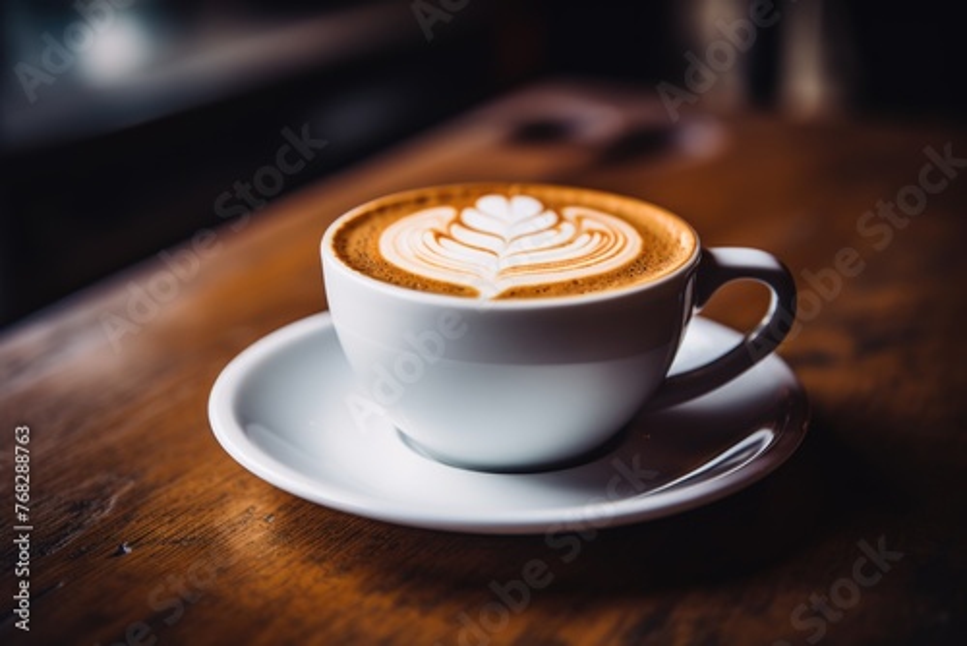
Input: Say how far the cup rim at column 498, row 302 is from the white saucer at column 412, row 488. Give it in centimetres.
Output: 5.4 cm
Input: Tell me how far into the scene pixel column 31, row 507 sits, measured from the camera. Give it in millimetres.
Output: 394 mm
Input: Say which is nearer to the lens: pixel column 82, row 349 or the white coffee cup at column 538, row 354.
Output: the white coffee cup at column 538, row 354
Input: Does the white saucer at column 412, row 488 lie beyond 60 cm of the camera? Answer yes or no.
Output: no
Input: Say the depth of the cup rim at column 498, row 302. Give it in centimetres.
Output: 37.1 cm
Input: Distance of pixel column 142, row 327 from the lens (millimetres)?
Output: 505 mm
